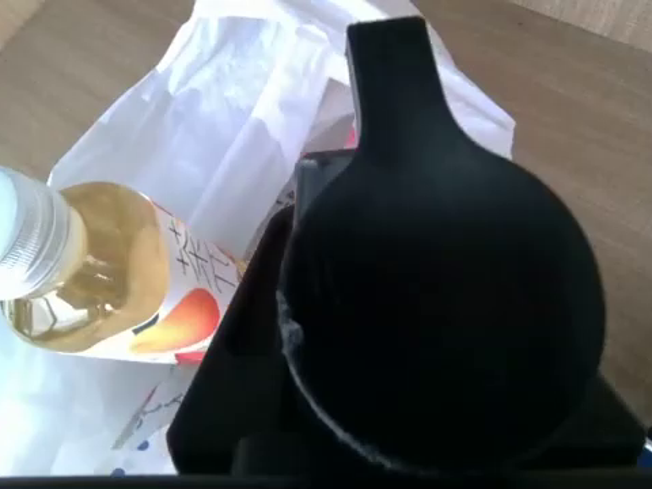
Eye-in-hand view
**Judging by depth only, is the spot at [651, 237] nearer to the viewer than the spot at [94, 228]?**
no

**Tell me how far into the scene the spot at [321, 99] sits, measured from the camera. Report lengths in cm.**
roughly 25.7 cm

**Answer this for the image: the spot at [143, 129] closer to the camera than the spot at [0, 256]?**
no

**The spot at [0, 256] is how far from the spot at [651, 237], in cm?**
roughly 29.6 cm

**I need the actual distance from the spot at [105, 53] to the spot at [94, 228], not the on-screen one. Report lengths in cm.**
roughly 29.8 cm

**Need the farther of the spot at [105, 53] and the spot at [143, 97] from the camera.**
the spot at [105, 53]

